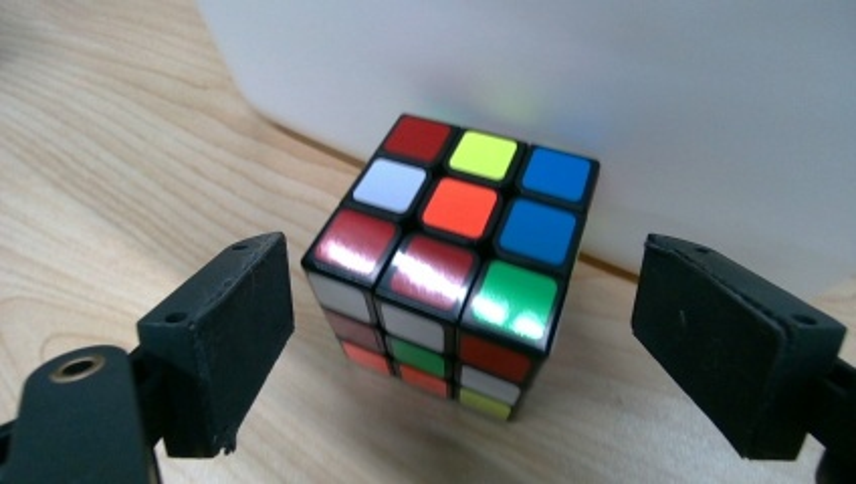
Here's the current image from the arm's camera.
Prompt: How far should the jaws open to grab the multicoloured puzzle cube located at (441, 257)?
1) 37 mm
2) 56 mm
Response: 2

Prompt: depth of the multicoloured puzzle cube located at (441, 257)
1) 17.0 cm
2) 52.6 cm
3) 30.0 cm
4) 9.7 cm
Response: 4

